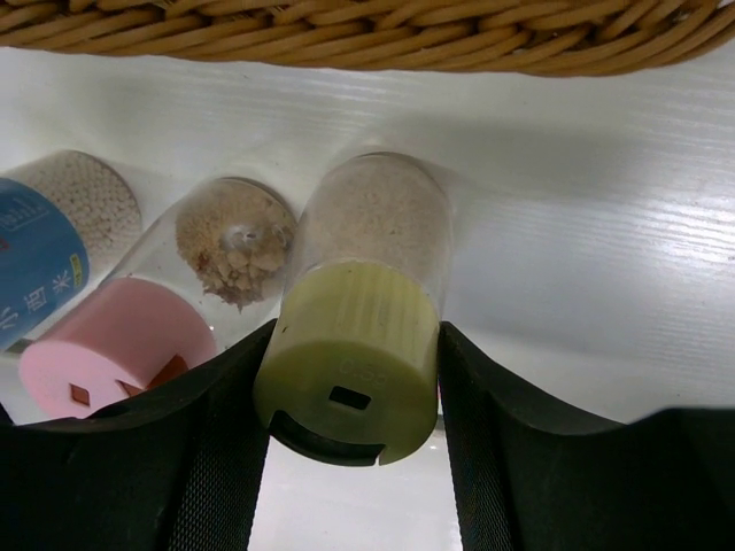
Give me the range from the camera to the pink-capped bottle @ (116, 346). Use inches. Just the number.
Answer: 4.9
What's the distance to the yellow-green-capped bottle @ (350, 357) from the camera position? Use inches. Just the number.
Answer: 4.1
Let me know the depth of point (543, 82). Use inches. Just the number.
Answer: 6.3
Need the camera-distance difference: point (378, 193) minus point (269, 29). Use inches. Just the number.
Answer: 1.9
Give me the depth of point (137, 222). Use inches. Just the number.
Answer: 8.7
Point (241, 466): more than 2 in from the lens or not?
Answer: yes
Compute the depth of point (219, 311) in camera coordinates. Use inches. Just the number.
Answer: 6.2
